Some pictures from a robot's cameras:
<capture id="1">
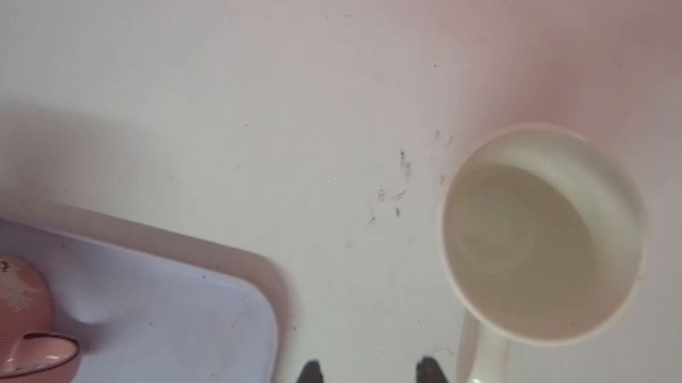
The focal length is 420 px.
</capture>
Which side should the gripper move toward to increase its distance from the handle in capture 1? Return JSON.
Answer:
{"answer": "left"}
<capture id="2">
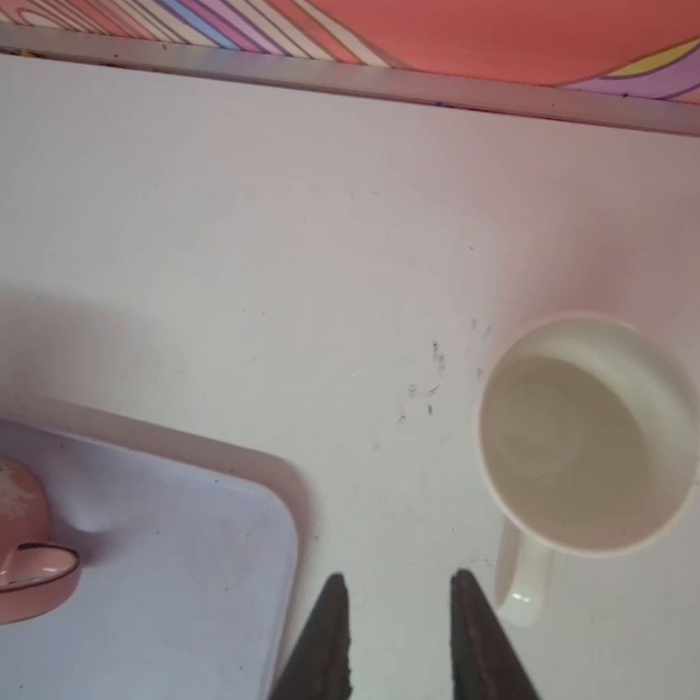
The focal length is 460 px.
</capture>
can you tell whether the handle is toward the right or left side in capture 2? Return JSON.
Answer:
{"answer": "right"}
